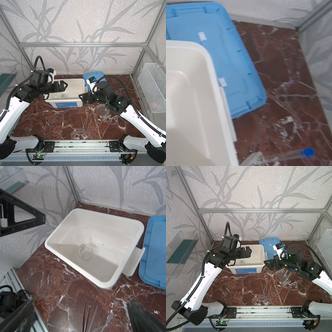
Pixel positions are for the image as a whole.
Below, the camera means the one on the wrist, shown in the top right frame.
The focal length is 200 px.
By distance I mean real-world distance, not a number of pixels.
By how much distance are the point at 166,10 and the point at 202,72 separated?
28.9cm

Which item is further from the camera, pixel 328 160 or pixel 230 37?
pixel 328 160

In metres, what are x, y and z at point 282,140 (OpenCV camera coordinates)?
(0.090, 0.159, 0.626)

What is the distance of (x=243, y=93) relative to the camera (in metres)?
0.595

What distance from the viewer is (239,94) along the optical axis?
0.586 m

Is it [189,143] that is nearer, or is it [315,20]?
[189,143]

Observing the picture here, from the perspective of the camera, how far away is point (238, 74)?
2.002 feet

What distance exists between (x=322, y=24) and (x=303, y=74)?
216 millimetres

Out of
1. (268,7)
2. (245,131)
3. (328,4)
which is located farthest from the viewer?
(328,4)

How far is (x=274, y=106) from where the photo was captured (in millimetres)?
660

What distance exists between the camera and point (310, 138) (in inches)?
27.67

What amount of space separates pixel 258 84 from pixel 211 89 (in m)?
0.318

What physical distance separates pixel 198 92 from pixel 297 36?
630 mm

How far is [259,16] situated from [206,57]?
51.4 centimetres

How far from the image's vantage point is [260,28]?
2.534 feet

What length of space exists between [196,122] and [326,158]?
1.666 feet

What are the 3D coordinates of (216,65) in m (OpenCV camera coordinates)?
(-0.096, -0.046, 0.573)

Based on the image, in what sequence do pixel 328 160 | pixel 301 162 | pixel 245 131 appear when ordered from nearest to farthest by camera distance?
pixel 245 131 < pixel 301 162 < pixel 328 160

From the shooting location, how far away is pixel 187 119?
38.6 cm

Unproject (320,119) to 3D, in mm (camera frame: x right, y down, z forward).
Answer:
(225, 122, 769)

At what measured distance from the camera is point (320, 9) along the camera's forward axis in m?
0.889

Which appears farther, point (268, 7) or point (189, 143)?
point (268, 7)

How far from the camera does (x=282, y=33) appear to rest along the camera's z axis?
2.756 feet
